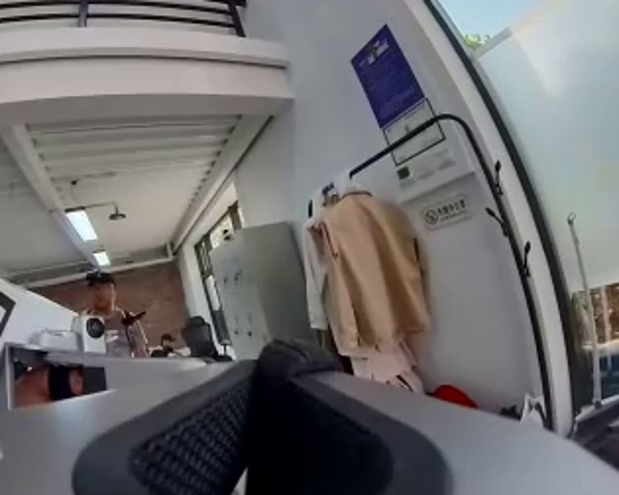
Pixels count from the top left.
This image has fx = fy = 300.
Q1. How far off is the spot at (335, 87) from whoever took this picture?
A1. 1.70 m

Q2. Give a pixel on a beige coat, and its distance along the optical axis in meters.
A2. (370, 270), 1.38 m

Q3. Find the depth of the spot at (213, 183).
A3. 3.56 m

